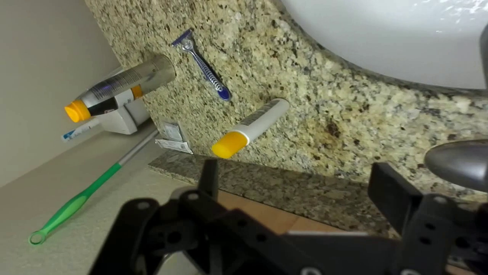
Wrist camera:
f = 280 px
To grasp the small yellow-capped bottle at (264, 118), the gripper must open about 1.2 inches.
In camera coordinates, the low-lying razor at (206, 68) has a depth of 17.4 inches.
Of the small yellow-capped bottle at (264, 118) and the faucet at (458, 164), the one nearer the lens is the faucet.
